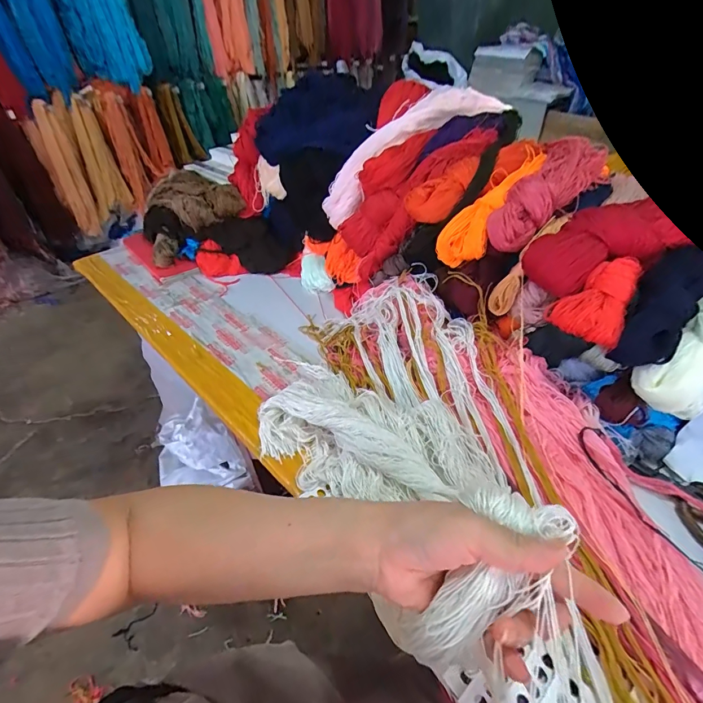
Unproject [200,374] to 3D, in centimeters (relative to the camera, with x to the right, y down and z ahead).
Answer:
(-26.4, 4.1, 68.4)

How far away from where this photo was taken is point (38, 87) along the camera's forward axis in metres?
1.659

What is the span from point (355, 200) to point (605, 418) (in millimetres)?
551

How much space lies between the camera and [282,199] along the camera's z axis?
89.0 cm

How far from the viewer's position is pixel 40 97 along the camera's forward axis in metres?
1.735

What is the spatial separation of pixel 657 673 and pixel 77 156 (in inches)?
107.11

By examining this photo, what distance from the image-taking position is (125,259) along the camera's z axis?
3.352ft

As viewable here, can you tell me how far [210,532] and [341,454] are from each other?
22.8 cm

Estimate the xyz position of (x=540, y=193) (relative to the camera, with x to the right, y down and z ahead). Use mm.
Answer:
(258, -216, 534)

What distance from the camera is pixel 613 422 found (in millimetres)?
496

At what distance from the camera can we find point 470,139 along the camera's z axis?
0.673 metres

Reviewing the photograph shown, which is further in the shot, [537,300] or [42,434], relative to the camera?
[42,434]

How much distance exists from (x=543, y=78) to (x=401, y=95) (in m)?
1.903

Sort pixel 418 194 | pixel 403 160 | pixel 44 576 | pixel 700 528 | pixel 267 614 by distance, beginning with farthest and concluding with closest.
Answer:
pixel 267 614 → pixel 403 160 → pixel 418 194 → pixel 700 528 → pixel 44 576

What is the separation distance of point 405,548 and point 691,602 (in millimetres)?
274

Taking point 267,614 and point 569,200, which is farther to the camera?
point 267,614

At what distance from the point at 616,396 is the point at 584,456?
3.55 inches

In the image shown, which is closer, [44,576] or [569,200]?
[44,576]

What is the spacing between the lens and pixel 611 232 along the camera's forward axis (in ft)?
1.664

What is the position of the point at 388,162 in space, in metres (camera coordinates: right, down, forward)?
(0.065, -0.333, 0.688)

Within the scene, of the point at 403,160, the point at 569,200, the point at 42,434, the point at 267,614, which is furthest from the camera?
the point at 42,434

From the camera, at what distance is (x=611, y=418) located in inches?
19.09

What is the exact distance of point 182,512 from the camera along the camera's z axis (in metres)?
0.312
